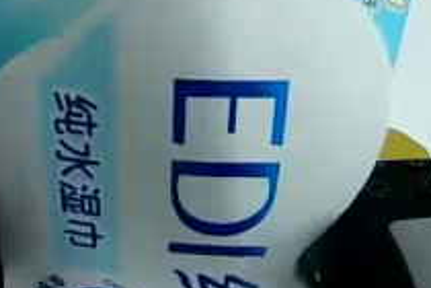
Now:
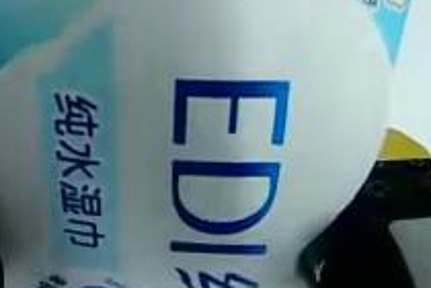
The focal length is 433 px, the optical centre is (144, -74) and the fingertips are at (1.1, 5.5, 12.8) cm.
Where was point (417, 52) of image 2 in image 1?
[413, 51]
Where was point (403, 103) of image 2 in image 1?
[401, 103]
